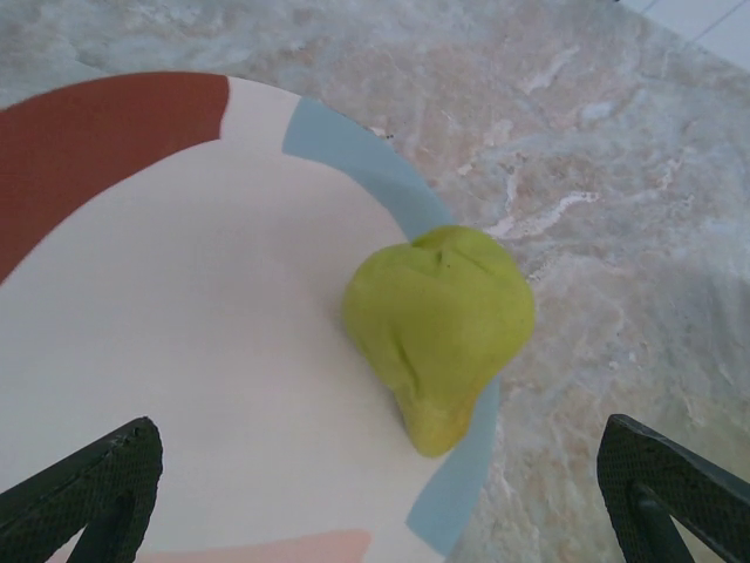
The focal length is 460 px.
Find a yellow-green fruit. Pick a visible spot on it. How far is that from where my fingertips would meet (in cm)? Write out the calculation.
Where the fingertips would meet: pixel (380, 441), depth ≈ 9.6 cm
Yellow-green fruit: pixel (438, 307), depth ≈ 15.5 cm
Ahead = object depth - fingertip depth = 15.5 - 9.6 = 5.9 cm
Right of the fingertips ≈ 2.1 cm
Down from the fingertips ≈ -2.5 cm
Distance = sqrt(ahead^2 + right^2 + down^2) = sqrt(5.9^2 + 2.1^2 + (-2.5)^2) = 6.7 cm
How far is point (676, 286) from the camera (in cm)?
29.2
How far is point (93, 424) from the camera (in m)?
0.165
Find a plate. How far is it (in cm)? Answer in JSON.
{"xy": [191, 217], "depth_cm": 19.8}
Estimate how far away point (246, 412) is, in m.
0.183
